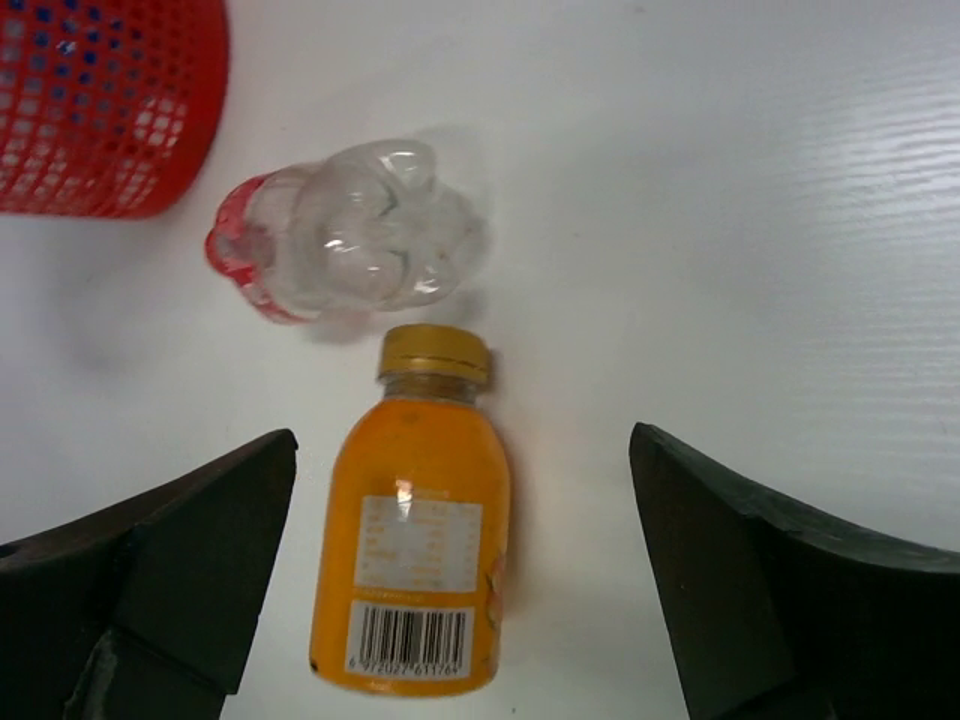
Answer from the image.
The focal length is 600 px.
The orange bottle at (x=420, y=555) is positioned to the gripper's left.
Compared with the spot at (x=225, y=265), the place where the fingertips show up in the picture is lower.
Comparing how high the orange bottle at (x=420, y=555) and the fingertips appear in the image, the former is lower.
